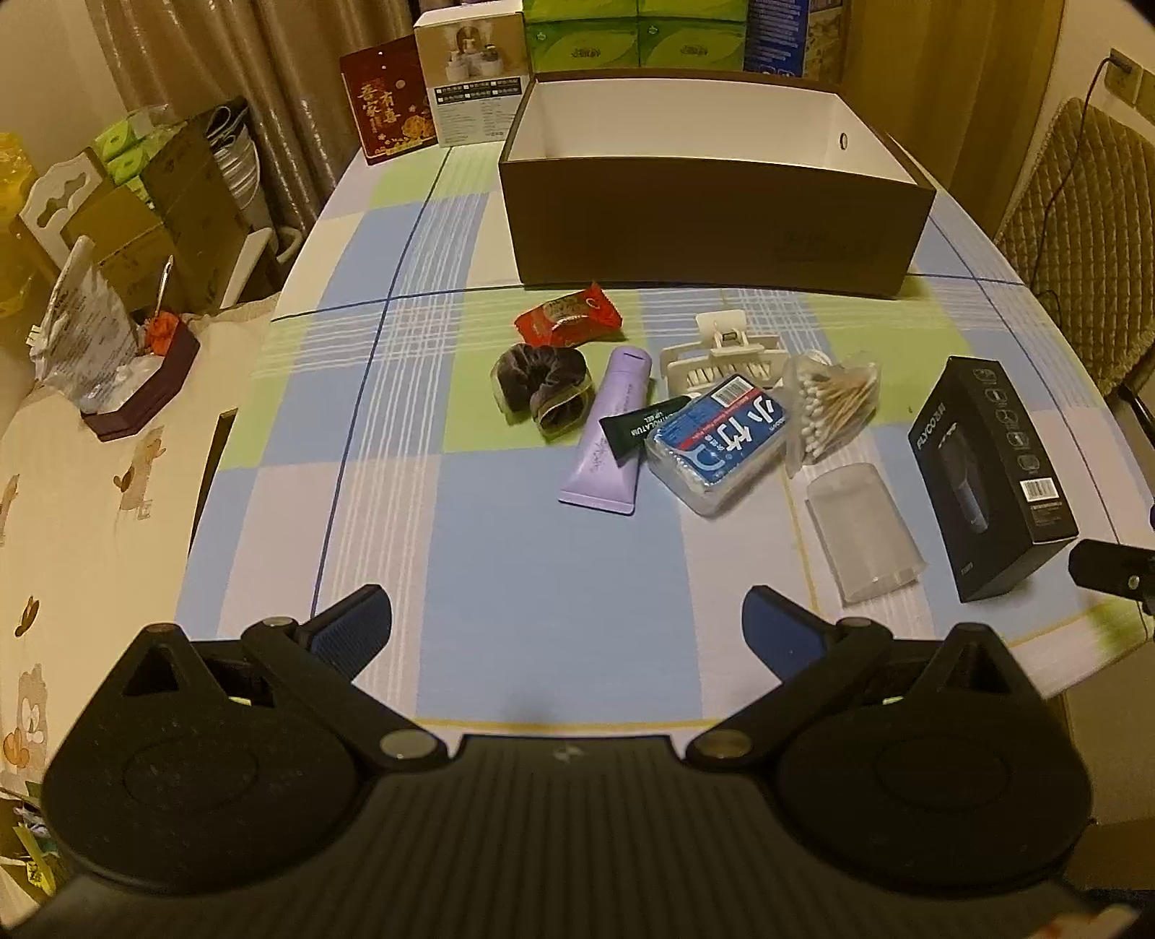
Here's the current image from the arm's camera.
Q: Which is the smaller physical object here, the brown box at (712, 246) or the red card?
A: red card
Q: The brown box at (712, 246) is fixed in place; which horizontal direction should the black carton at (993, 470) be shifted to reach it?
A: left
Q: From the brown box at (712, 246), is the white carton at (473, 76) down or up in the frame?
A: up
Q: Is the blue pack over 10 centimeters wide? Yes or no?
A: no
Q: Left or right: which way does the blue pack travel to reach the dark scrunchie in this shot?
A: left
